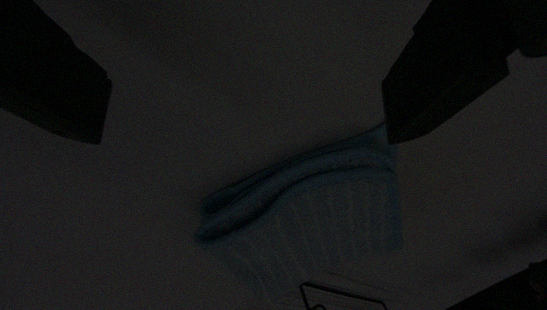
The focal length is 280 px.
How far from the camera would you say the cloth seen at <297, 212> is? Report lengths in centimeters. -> 19.5
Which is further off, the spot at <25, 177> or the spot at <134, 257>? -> spot at <134, 257>
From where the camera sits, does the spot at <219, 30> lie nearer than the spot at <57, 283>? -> yep
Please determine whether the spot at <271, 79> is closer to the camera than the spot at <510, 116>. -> yep
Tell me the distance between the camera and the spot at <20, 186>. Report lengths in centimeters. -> 16.0
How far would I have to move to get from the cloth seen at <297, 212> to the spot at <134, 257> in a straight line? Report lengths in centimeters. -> 13.8
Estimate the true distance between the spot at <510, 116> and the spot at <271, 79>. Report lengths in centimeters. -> 20.2
